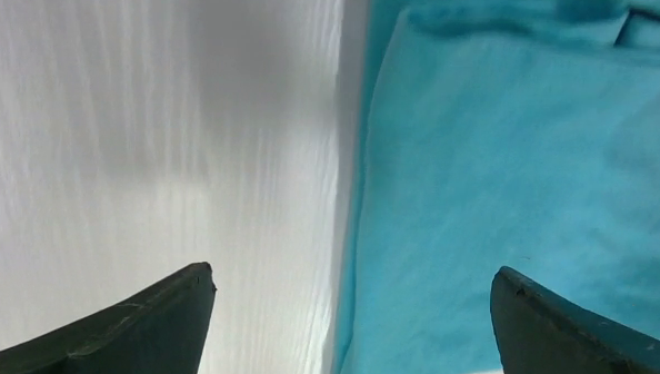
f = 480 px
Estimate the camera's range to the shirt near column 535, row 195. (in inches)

8.8 inches.

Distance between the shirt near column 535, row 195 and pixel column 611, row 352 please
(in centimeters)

About 15.3 centimeters, straight-line.

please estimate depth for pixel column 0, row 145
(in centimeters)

Depth: 15.3 centimeters.

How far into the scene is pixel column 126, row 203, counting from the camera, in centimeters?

Somewhere near 17.2 centimeters.

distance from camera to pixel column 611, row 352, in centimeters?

The depth is 7.9 centimeters.

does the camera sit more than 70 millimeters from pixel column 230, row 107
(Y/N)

Y

